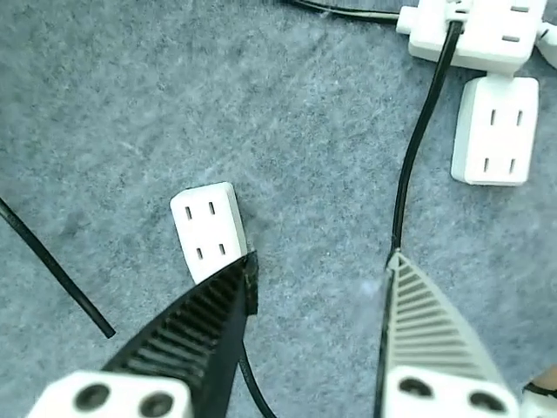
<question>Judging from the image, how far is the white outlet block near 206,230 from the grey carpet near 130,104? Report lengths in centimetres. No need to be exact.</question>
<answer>8</answer>
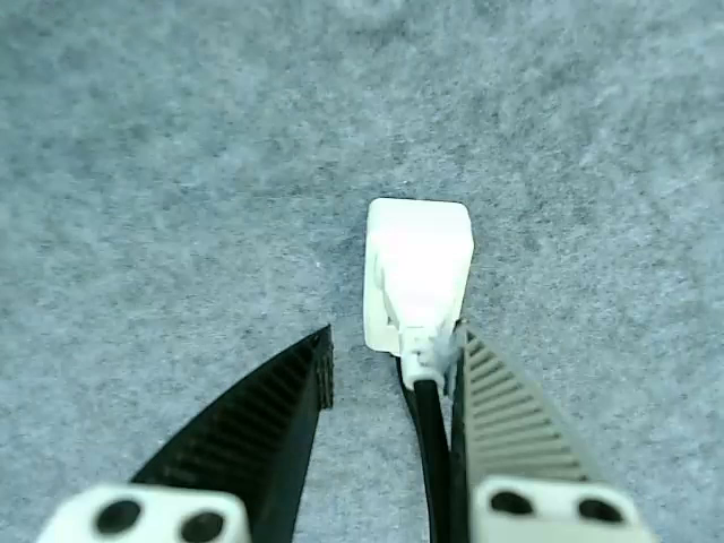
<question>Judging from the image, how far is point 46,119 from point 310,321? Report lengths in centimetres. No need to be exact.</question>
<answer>10</answer>
